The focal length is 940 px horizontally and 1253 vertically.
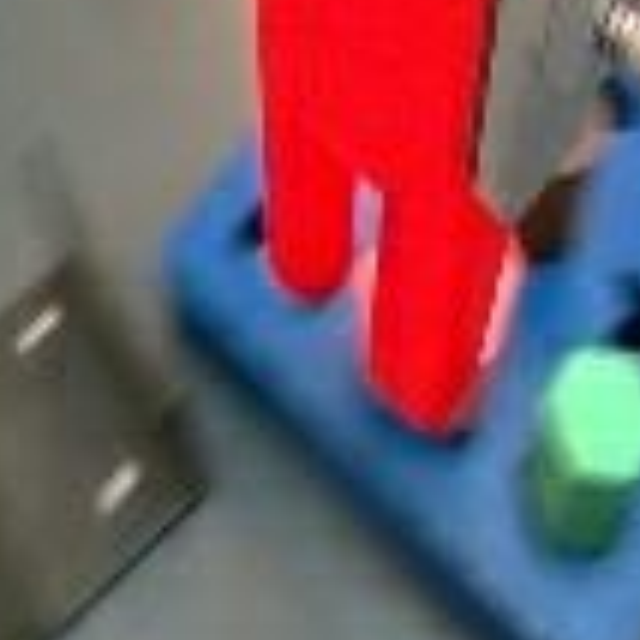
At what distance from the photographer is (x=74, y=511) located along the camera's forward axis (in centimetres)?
42.0

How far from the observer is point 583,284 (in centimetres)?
40.3

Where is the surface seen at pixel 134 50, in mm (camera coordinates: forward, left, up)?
(528, 106, 116)

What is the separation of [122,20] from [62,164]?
0.081m

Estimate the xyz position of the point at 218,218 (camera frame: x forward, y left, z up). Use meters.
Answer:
(0.422, 0.046, 0.035)

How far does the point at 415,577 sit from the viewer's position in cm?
41.0

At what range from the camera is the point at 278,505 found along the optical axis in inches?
16.74

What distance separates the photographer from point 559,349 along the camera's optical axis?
392 mm

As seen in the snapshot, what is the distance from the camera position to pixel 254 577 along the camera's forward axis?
1.356 feet

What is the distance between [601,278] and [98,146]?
0.877 feet

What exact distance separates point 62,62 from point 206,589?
0.247 meters

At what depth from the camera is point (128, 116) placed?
510 millimetres

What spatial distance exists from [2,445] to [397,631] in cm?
18.8

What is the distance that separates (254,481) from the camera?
0.429 metres

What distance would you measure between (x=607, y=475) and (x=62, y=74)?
13.72 inches

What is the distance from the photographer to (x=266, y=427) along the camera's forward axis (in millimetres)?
438

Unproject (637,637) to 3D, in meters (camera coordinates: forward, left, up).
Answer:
(0.348, -0.116, -0.086)
